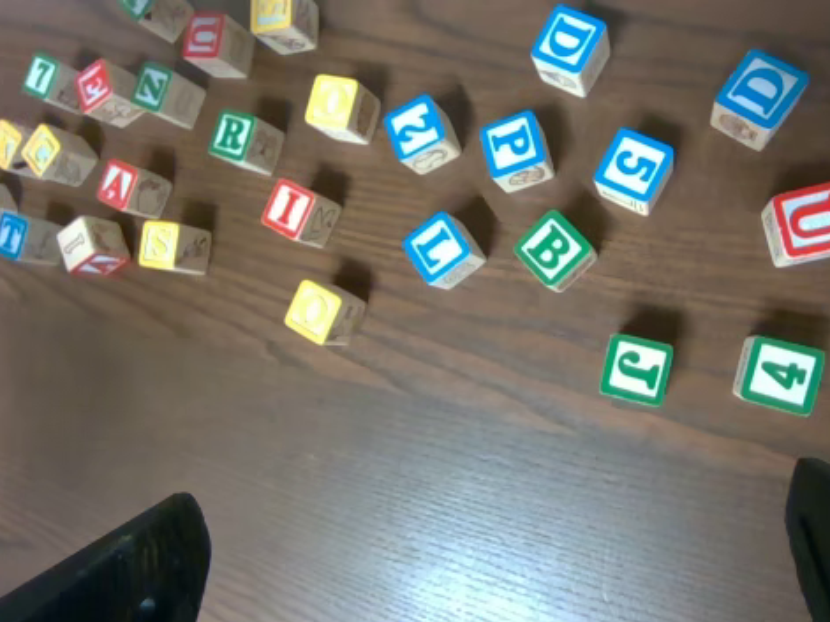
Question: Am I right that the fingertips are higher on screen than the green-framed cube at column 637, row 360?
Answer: no

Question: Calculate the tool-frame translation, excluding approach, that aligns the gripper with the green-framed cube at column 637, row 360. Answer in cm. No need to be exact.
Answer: right 8, down 6

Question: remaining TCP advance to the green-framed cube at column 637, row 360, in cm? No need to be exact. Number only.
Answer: 17

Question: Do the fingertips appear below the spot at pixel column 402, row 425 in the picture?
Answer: yes

